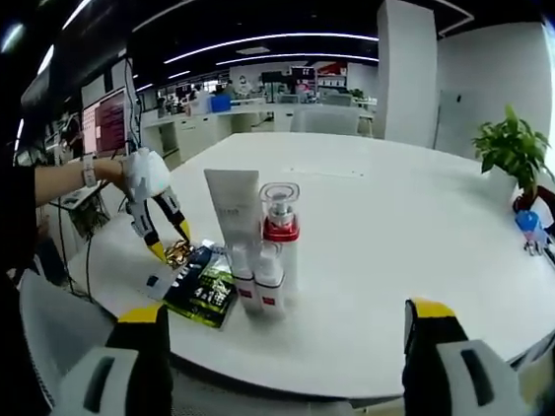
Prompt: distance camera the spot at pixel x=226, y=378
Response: approximately 18cm

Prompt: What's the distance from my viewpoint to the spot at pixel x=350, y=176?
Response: approximately 60cm

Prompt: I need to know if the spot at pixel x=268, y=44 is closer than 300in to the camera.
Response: yes

